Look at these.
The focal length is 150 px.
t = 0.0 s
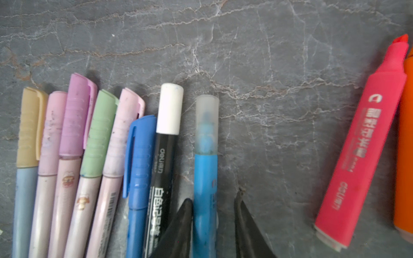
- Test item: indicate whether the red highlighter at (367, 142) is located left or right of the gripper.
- right
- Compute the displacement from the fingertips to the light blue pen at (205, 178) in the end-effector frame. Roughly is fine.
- 0 centimetres to the left, then 2 centimetres up, then 0 centimetres forward
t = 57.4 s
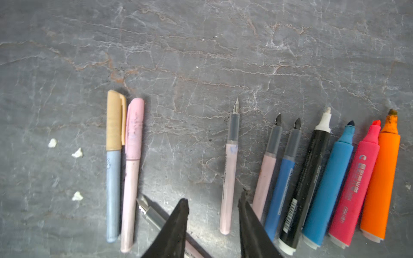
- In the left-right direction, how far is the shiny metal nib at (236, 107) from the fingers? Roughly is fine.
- 3 centimetres to the right
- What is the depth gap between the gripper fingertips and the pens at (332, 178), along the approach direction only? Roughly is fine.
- 4 centimetres
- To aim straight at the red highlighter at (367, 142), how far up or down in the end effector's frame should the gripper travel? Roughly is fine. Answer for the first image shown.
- 4 centimetres up
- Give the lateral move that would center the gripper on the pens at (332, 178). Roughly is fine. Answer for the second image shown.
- 12 centimetres to the right
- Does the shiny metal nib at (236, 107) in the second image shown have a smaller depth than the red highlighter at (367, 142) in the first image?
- no
